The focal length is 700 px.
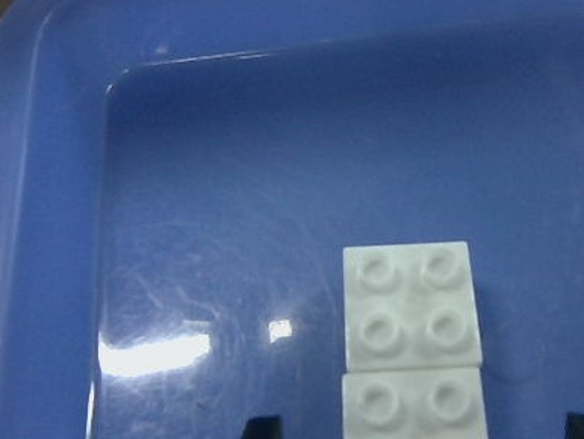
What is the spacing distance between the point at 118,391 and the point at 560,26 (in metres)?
0.18

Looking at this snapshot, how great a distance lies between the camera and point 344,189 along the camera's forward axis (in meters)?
0.21

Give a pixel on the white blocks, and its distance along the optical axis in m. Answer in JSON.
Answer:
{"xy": [418, 380], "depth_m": 0.162}

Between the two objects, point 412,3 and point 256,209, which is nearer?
point 256,209

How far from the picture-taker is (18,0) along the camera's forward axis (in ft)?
0.72

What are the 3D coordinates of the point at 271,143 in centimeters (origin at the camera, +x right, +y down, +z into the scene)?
(-0.6, -2.4, 22.2)

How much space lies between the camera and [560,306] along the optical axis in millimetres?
186

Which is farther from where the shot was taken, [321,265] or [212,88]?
[212,88]

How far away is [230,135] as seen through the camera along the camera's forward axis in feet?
0.74

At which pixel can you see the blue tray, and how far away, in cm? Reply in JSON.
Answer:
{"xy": [18, 289], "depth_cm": 17.7}

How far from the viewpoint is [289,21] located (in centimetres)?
23.4

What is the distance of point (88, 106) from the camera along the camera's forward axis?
231 mm

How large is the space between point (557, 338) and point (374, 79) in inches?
4.01

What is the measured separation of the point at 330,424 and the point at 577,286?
0.252 ft

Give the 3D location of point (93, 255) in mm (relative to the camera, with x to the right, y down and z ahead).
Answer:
(-56, 10, 209)

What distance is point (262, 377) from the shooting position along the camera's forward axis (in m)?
0.19

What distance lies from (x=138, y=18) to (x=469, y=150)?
114 millimetres

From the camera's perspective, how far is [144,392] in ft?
0.62
